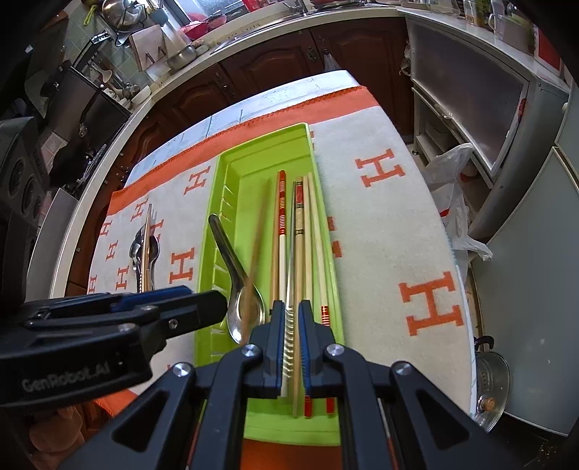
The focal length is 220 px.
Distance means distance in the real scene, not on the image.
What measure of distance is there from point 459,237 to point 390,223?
57.0 cm

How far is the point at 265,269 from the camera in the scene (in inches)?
8.16

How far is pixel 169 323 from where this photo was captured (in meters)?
0.090

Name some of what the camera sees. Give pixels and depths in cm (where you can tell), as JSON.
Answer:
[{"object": "metal pot", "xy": [489, 383]}, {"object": "thin metal chopstick", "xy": [290, 275], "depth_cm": 19.0}, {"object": "metal spoon", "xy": [244, 311], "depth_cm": 18.3}, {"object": "plastic bag", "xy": [456, 203], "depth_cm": 56.0}, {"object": "lime green tray", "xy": [253, 156], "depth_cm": 25.0}]

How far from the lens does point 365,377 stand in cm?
6.3

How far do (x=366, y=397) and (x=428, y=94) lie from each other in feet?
2.797

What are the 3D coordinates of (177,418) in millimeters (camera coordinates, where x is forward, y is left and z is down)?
(44, 32, 49)

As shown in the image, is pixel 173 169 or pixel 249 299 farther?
pixel 173 169

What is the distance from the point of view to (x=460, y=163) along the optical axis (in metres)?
0.441

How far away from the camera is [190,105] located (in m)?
0.724

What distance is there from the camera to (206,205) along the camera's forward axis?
0.919 feet

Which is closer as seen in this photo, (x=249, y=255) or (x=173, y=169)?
(x=249, y=255)

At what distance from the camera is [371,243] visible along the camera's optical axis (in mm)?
182

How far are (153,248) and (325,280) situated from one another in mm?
253

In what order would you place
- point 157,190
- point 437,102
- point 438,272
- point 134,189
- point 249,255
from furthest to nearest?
point 437,102 → point 134,189 → point 157,190 → point 249,255 → point 438,272

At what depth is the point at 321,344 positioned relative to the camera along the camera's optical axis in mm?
88

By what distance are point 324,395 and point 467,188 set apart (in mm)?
833

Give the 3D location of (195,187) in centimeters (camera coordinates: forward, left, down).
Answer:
(31.0, 14.5, -9.6)
